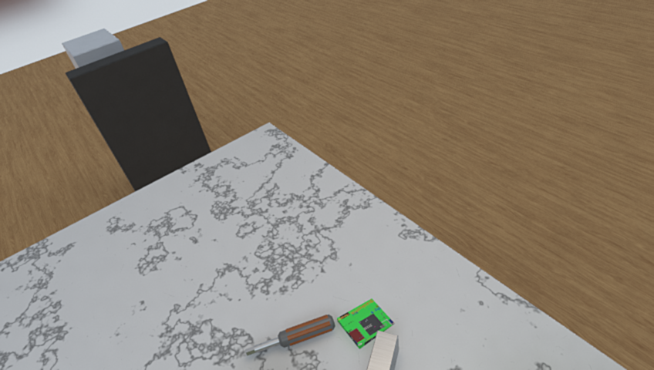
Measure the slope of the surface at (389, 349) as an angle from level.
about 0°
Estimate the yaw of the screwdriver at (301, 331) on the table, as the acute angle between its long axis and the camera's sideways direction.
about 17°
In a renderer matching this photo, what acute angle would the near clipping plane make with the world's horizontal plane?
about 49°
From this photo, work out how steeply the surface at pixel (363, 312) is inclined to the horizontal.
about 8°
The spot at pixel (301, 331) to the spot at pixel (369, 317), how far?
about 8 centimeters
